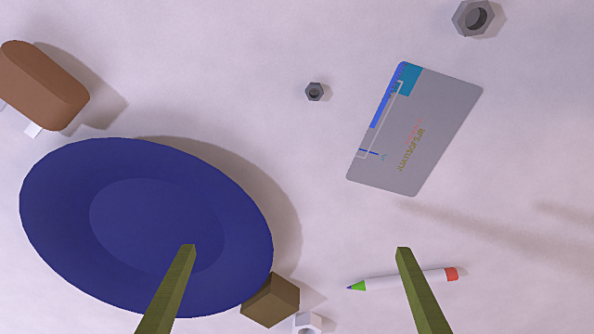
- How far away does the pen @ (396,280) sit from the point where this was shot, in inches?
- 11.0 inches.
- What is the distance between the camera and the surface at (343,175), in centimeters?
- I'd estimate 23.2 centimeters.
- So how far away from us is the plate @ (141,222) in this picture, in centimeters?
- Close to 25.6 centimeters.
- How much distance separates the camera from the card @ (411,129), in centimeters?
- The depth is 21.1 centimeters.
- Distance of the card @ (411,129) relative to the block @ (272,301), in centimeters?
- Looks like 17.8 centimeters.
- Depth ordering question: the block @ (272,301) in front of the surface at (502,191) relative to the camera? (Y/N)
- N
